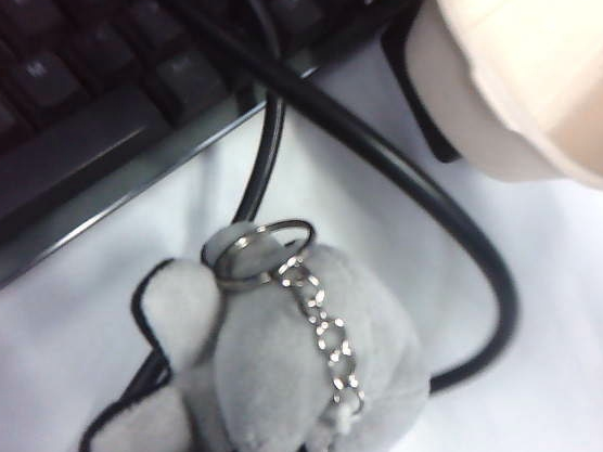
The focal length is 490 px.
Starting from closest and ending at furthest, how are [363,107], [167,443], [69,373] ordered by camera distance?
[167,443] → [69,373] → [363,107]

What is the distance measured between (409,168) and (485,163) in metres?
0.08

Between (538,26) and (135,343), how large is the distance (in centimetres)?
22.5

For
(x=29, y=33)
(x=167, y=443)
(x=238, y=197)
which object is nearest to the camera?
(x=167, y=443)

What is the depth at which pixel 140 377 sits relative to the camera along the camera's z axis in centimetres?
16.2

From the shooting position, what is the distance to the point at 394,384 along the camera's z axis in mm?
102

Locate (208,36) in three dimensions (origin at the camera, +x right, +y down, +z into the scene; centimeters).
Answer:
(-2.9, -6.0, 16.0)

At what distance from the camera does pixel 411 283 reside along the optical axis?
21.8 cm

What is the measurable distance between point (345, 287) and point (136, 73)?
3.76 inches

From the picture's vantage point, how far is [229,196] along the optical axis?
0.20 m

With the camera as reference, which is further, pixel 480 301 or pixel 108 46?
pixel 480 301

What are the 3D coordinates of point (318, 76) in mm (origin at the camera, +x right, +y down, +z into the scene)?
(8, -67, 223)

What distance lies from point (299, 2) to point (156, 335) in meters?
0.13

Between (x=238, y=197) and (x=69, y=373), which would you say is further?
(x=238, y=197)

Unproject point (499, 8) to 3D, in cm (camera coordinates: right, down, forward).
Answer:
(9.1, -10.0, 22.5)

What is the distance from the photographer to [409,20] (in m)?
0.22

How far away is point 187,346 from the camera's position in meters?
0.10

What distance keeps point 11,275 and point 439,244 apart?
0.17m

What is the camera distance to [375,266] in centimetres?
21.3

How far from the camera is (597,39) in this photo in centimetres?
24.6

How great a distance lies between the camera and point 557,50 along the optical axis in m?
0.23

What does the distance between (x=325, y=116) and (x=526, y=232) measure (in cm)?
17.2
